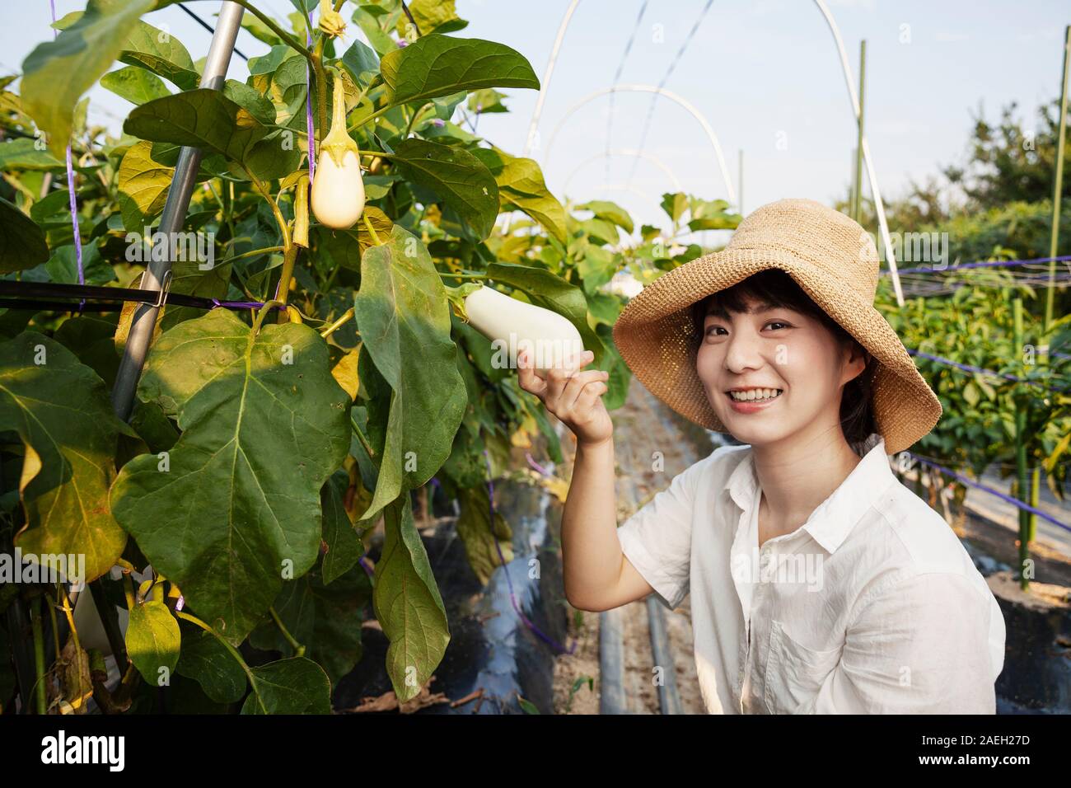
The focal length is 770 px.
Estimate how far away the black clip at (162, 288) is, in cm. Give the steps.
Edge pixels: (169, 268), (159, 307)
Real size ≈ 3.8 cm
Size in pixels = √((169 − 159)² + (307 − 268)²) = 40 px
Distance from the camera = focal length × real size / size in pixels = 770 × 3.8 / 40 = 73.2 cm
